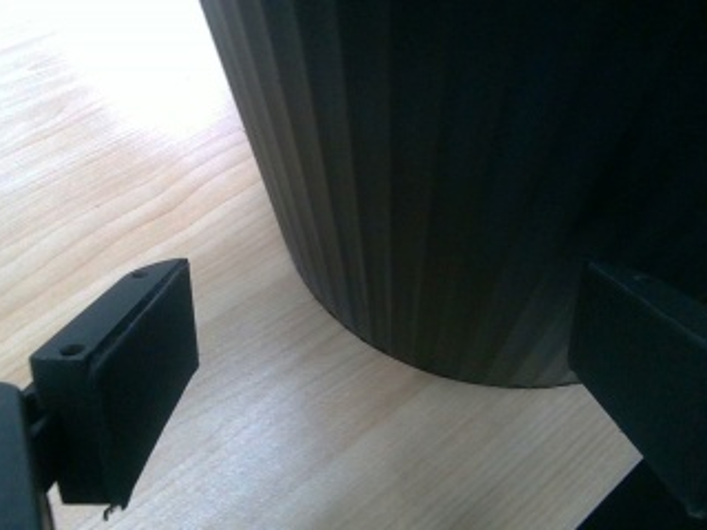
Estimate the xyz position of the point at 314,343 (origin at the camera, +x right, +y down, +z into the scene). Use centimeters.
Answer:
(-1.6, 3.2, 19.3)

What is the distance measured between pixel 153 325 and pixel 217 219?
6.32 inches

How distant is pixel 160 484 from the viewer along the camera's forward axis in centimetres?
16.4

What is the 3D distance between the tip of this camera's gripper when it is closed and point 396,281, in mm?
23

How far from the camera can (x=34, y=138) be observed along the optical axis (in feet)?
0.917

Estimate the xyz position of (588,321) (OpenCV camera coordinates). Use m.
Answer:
(0.046, 0.011, 0.095)

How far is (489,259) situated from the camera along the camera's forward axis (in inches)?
4.48

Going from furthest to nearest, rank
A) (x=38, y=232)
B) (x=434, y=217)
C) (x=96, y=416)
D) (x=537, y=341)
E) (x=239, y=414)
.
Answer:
(x=38, y=232), (x=239, y=414), (x=537, y=341), (x=434, y=217), (x=96, y=416)

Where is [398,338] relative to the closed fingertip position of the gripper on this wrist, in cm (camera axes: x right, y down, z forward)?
(0.9, 1.8, 5.3)

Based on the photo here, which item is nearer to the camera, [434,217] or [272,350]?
[434,217]

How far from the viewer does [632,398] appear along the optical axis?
0.084 m

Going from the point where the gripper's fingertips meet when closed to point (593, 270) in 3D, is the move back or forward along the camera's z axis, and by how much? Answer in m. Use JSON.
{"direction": "back", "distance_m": 0.022}

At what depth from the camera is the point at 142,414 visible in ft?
0.254

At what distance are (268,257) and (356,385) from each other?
2.91 inches

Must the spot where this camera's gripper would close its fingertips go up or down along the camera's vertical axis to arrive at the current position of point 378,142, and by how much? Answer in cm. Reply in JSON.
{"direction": "up", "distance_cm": 2.9}

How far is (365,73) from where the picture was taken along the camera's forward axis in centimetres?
7.7

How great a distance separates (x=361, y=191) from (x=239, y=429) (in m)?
0.109

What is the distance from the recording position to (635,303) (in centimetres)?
8.2

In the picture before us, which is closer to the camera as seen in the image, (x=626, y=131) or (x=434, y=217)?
(x=626, y=131)

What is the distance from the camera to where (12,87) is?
0.311 metres

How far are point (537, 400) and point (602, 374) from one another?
91 millimetres

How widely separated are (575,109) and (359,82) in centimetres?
3.6

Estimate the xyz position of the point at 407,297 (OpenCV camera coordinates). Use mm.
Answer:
(16, 9, 140)

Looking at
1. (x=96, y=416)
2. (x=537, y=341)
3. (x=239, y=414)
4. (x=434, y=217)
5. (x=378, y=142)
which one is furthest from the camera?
(x=239, y=414)

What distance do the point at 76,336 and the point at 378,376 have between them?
129mm

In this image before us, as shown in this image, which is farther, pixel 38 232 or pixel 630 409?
pixel 38 232

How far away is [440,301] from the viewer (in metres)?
0.135
